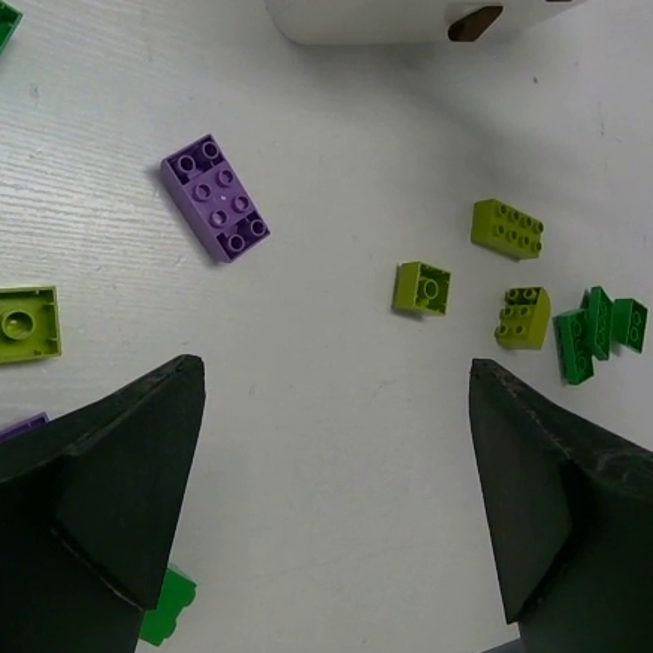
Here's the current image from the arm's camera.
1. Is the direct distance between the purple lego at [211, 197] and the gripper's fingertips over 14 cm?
Yes
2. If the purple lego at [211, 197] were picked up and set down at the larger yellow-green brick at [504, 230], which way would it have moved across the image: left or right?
right
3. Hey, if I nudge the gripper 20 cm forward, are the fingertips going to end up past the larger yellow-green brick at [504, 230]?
No
